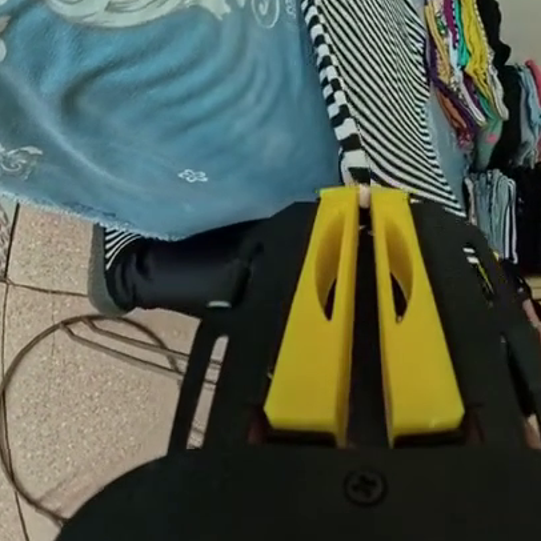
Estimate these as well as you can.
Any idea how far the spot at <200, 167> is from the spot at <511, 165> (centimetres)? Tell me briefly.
Roughly 146.8 centimeters.

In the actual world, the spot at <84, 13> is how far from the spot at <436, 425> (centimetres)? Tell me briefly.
That's roughly 23.3 centimeters.

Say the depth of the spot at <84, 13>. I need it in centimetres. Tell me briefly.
16.3 centimeters, roughly.

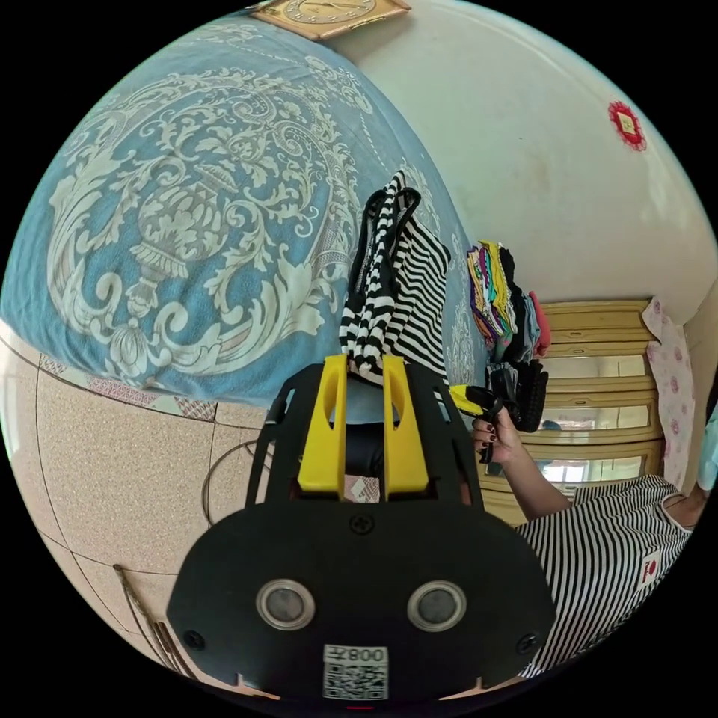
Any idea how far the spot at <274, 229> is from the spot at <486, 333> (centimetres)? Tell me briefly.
Roughly 121.6 centimeters.

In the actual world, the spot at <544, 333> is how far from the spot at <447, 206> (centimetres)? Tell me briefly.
That's roughly 102.7 centimeters.

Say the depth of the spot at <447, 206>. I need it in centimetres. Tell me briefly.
74.1 centimeters, roughly.

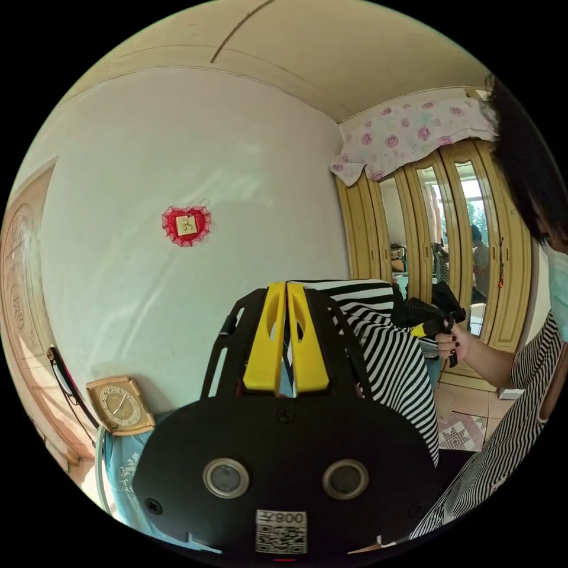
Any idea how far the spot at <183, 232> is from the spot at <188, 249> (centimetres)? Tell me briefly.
Roughly 11.5 centimeters.

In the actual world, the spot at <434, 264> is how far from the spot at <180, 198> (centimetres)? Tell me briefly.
That's roughly 203.6 centimeters.

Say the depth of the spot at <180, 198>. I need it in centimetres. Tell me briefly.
83.9 centimeters, roughly.

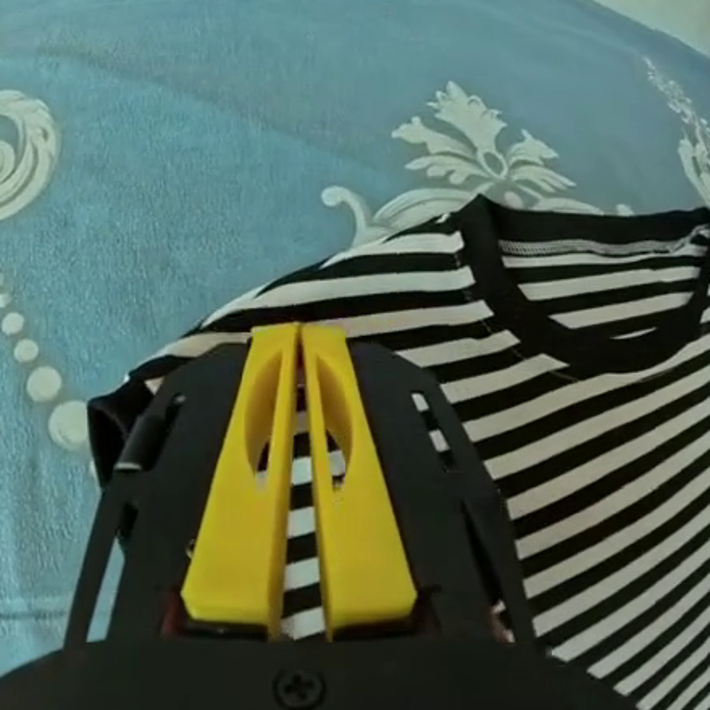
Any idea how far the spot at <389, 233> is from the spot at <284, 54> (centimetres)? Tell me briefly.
Roughly 16.4 centimeters.

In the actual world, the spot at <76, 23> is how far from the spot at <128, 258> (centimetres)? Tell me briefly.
That's roughly 23.2 centimeters.

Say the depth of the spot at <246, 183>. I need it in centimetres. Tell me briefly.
23.5 centimeters, roughly.

